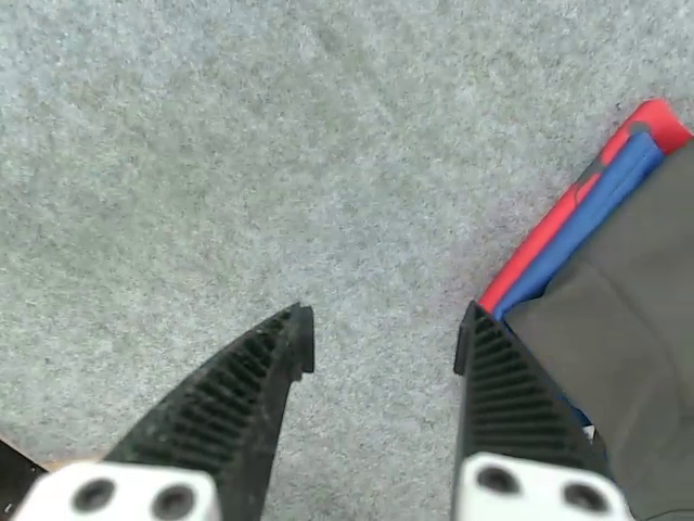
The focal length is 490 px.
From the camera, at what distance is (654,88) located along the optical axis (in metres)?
0.238

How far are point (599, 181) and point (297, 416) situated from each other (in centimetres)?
19.2

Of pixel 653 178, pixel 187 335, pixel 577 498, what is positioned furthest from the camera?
pixel 187 335

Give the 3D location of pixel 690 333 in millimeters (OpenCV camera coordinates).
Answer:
(153, 34, 215)

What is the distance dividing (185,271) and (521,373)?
0.182 meters

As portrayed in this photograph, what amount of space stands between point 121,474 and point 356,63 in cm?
19.7

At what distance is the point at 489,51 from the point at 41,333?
0.256 m

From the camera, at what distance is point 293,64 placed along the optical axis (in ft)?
0.732

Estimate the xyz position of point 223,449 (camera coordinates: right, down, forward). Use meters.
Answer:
(-0.020, 0.033, 0.085)

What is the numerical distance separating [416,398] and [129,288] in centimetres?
16.2

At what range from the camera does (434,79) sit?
0.230 meters

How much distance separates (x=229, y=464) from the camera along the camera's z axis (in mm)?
82

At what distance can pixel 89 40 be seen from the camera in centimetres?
21.5

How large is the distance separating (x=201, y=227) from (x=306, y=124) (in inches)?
2.79

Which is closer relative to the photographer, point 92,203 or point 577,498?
point 577,498

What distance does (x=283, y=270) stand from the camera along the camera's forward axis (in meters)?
0.247

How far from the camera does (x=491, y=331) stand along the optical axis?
0.393 ft

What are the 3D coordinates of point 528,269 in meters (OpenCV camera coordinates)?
(0.089, 0.007, 0.233)

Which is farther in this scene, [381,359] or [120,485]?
[381,359]

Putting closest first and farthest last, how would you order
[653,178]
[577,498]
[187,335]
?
[577,498] → [653,178] → [187,335]

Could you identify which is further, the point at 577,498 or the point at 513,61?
the point at 513,61

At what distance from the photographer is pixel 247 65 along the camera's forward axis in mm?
222

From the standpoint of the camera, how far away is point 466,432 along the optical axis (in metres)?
0.088
